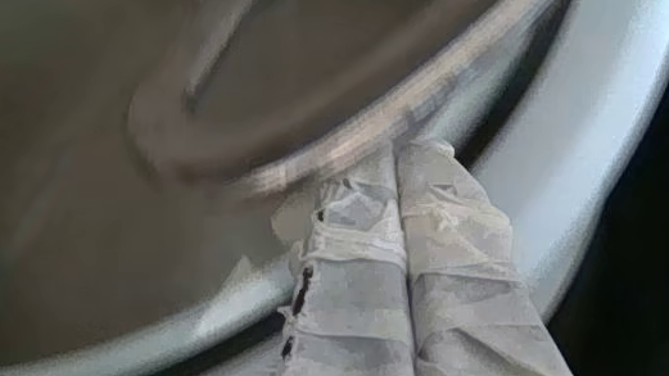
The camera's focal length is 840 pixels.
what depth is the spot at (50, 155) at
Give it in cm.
roughly 35.7 centimetres
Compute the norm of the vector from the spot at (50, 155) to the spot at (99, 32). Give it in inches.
roughly 2.4 inches
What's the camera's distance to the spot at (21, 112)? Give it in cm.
roughly 36.6 centimetres
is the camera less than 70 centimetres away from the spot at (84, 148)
yep
